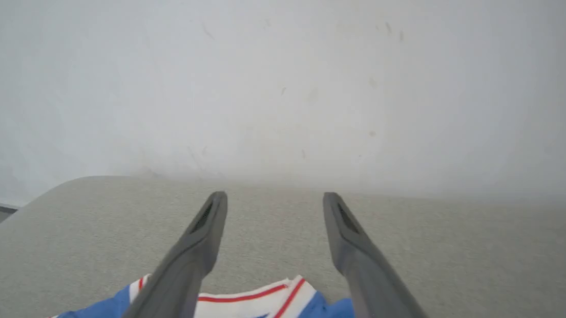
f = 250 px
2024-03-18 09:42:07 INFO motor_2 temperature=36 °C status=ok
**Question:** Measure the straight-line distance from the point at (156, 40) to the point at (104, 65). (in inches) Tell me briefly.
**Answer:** Looks like 6.0 in.

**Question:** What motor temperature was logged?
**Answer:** 36 °C

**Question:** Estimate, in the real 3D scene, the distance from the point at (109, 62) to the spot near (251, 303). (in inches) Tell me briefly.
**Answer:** Roughly 20.8 in in a straight line.

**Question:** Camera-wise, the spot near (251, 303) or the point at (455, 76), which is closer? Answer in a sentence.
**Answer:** Pretty sure it's the spot near (251, 303).

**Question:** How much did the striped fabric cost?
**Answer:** I can't tell its price from the photo.

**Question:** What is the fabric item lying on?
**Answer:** A plain greyish surface

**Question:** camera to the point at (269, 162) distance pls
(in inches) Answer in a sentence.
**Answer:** It's about 20.8 in away.

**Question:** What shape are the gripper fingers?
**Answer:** Long and tapered, angled inward

